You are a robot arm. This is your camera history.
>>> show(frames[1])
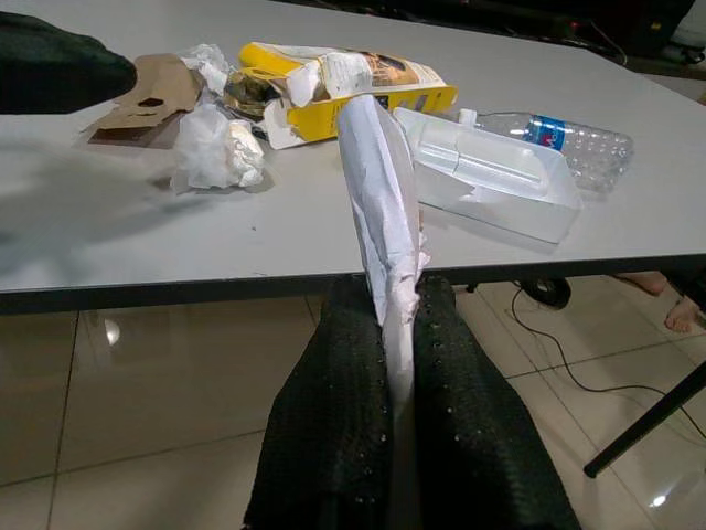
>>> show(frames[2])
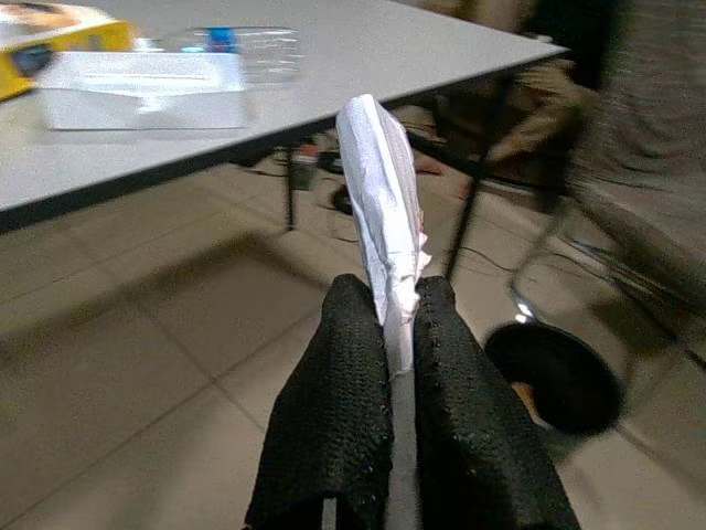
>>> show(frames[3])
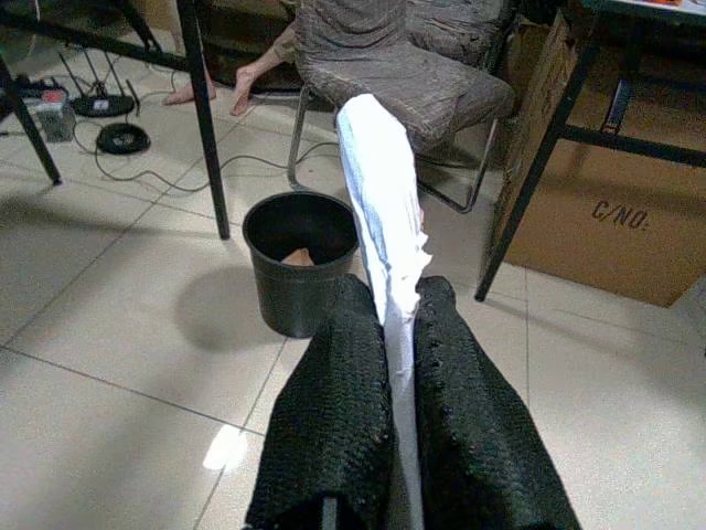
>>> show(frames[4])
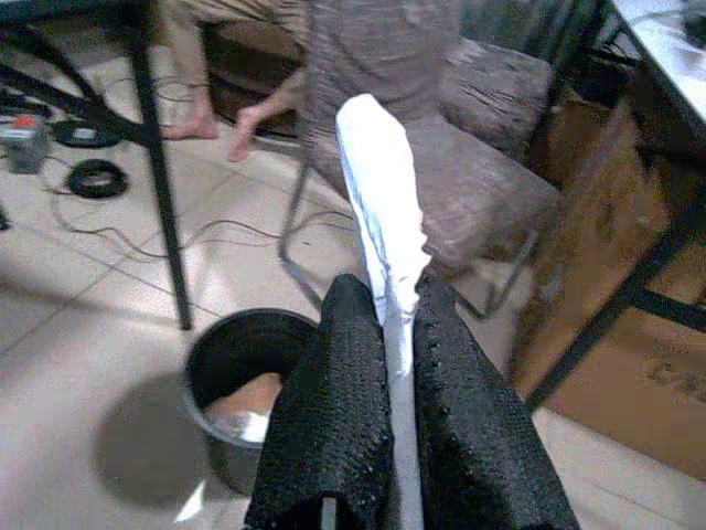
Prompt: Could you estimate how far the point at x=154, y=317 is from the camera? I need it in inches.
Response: approx. 38.5 inches

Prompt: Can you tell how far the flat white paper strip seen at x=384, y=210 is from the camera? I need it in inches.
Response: approx. 3.3 inches

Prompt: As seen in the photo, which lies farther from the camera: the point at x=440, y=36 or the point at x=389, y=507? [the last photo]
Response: the point at x=440, y=36

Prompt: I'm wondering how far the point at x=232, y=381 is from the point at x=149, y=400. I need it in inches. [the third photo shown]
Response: approx. 6.2 inches

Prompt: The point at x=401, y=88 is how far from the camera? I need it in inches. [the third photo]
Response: approx. 40.1 inches

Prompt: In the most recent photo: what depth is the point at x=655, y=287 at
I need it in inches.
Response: approx. 25.6 inches

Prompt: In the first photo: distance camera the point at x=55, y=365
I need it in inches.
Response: approx. 35.6 inches

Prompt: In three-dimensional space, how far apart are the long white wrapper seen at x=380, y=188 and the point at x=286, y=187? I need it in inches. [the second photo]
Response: approx. 47.8 inches

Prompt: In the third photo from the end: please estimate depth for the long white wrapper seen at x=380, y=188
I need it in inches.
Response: approx. 3.5 inches

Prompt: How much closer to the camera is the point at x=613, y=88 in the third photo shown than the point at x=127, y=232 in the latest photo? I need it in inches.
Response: 10.8 inches

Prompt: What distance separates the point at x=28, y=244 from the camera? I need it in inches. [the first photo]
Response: approx. 8.6 inches

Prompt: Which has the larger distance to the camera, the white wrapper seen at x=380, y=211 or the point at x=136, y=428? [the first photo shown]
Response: the point at x=136, y=428

